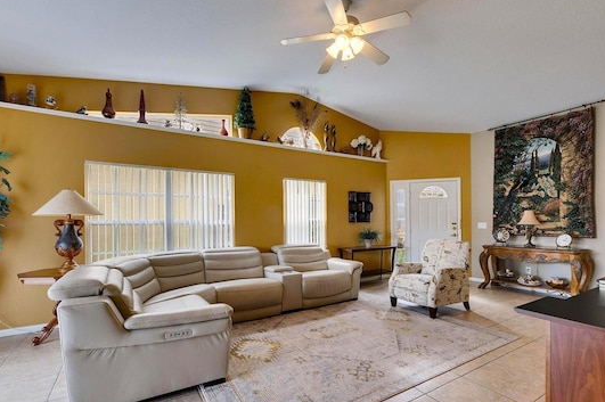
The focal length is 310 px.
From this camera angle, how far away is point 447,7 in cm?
289

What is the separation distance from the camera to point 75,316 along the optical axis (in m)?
1.91

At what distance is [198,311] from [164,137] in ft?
9.17

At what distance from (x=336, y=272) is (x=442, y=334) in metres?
1.64

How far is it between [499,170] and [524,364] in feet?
12.6

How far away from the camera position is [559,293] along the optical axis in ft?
15.1

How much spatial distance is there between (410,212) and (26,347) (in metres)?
6.10

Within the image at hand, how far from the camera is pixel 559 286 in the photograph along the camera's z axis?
178 inches

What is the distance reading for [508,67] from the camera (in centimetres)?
375

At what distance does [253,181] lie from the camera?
488 cm

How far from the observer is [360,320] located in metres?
3.66

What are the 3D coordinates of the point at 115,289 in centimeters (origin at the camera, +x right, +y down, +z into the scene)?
(-134, 64, 219)

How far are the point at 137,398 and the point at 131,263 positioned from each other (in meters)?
1.54

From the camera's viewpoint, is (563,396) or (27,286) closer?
(563,396)

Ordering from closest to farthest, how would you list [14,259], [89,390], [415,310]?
[89,390], [14,259], [415,310]

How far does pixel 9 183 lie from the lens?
334cm

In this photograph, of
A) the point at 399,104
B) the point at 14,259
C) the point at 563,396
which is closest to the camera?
the point at 563,396

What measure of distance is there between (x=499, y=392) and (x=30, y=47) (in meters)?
5.17

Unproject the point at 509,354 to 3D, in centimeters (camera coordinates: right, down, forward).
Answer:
(193, 143, 275)

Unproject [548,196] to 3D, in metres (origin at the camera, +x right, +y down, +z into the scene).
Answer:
(3.95, -0.06, 4.86)

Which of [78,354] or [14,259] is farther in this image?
[14,259]

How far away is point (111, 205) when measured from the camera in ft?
12.8

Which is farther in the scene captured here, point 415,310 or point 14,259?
point 415,310
